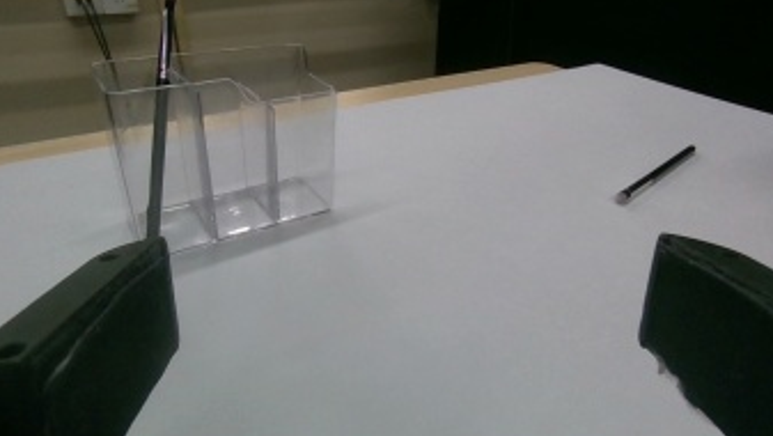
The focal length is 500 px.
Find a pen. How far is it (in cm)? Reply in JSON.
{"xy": [664, 170], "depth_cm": 41.3}
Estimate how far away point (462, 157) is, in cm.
43.2
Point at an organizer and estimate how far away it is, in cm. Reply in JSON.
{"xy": [251, 104], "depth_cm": 27.6}
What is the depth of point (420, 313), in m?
0.27
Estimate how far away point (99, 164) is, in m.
0.39
